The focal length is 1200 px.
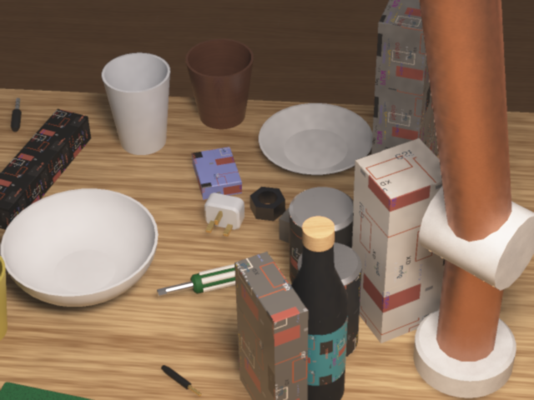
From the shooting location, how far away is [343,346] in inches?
47.25

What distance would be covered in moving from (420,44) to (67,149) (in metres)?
0.499

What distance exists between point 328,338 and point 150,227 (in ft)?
1.026

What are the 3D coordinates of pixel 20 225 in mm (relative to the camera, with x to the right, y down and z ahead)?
(-287, 30, 1401)

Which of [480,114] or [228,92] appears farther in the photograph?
[228,92]

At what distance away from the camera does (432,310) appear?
1.317 m

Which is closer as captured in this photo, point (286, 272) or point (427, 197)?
point (427, 197)

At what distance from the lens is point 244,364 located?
1.239m

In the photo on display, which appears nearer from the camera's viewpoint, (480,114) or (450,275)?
(480,114)

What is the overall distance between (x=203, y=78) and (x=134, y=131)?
0.110 m

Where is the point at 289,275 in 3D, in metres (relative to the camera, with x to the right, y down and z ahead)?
(0.026, 0.087, 1.392)

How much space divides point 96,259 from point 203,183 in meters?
0.169

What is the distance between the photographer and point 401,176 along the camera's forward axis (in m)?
1.197

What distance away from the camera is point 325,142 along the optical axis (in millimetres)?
1568

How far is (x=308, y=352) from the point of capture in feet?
3.893

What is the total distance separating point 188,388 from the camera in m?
1.267

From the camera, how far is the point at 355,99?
9.781 ft
